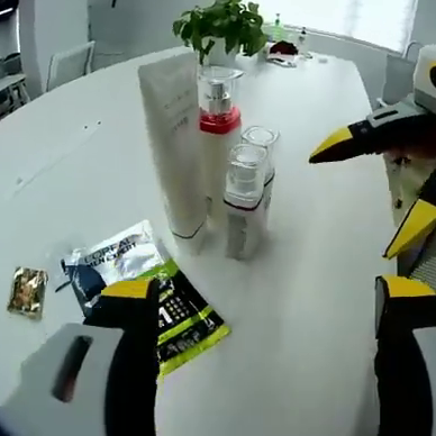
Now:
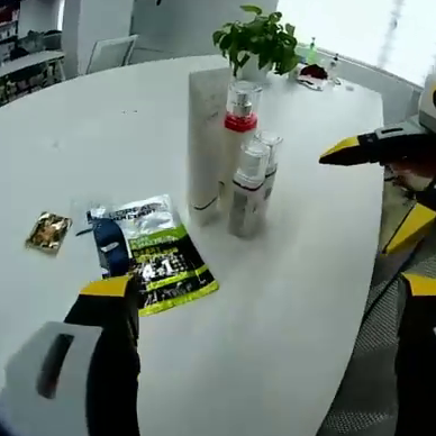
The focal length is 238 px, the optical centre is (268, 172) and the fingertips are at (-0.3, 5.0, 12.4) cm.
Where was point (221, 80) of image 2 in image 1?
[185, 70]
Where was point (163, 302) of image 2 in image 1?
[171, 360]
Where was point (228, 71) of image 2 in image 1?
[191, 58]
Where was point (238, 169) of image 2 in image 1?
[228, 183]
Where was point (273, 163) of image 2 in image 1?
[271, 167]
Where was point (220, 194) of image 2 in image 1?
[209, 212]
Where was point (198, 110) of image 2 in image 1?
[161, 115]
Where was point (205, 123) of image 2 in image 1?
[173, 131]
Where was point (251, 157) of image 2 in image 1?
[243, 169]
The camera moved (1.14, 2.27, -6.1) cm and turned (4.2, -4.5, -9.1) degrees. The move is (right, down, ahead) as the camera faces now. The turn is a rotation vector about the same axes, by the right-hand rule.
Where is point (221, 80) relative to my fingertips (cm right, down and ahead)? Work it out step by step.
Match in image 1: (185, 70)
Lens distortion: too large to triangulate
Estimated depth: about 21.6 cm
Right of the camera: about -4.5 cm
Down from the camera: about -8.9 cm
From the fingertips = (right, down, depth) - fingertips = (-4.5, -8.9, 21.6) - (-0.3, 5.0, 12.4) = (-4.2, -13.9, 9.2) cm
Is that point where the fingertips would close? no
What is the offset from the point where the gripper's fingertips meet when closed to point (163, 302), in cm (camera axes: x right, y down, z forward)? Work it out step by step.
Match in image 1: (171, 360)
Lens distortion: too large to triangulate
Estimated depth: about 19.5 cm
Right of the camera: about -10.5 cm
Down from the camera: about 13.0 cm
From the fingertips = (right, down, depth) - fingertips = (-10.5, 13.0, 19.5) - (-0.3, 5.0, 12.4) = (-10.2, 8.0, 7.1) cm
Is that point where the fingertips would close? no
